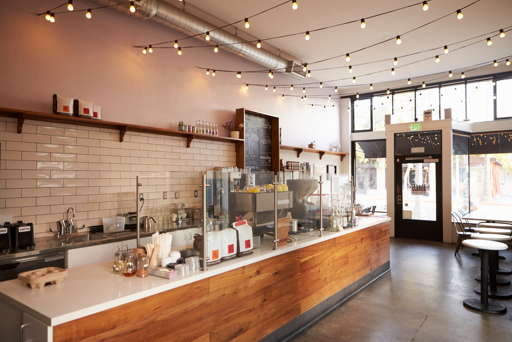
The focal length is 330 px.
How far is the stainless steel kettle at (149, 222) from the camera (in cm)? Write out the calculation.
Edges: (140, 222), (156, 222)
Actual size ≈ 16.9 cm
Apparent size = 156 − 140 = 16 px
Distance from the camera = focal length × actual size ÷ apparent size = 330 × 16.9 ÷ 16 = 348.6 cm
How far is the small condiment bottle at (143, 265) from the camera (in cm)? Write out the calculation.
Edges: (143, 254), (142, 277)
Actual size ≈ 16.7 cm
Apparent size = √((143 − 142)² + (277 − 254)²) = 23 px
Distance from the camera = focal length × actual size ÷ apparent size = 330 × 16.7 ÷ 23 = 239.6 cm
